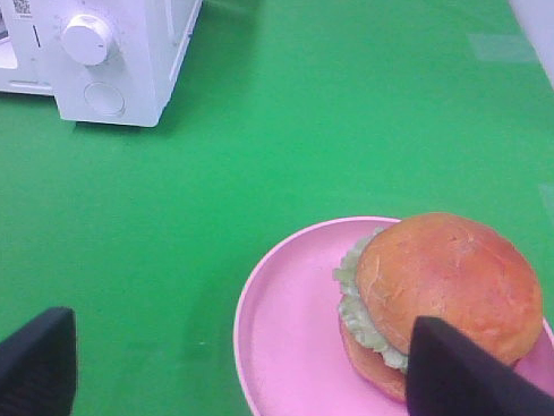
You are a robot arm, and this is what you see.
For the plate at (293, 373) versus the spot at (407, 305), the deeper object is the plate at (293, 373).
As the crow flies, the burger at (441, 294) to the spot at (137, 300) is 21.2 cm.
The photo places the burger at (441, 294) at a depth of 31.8 cm.
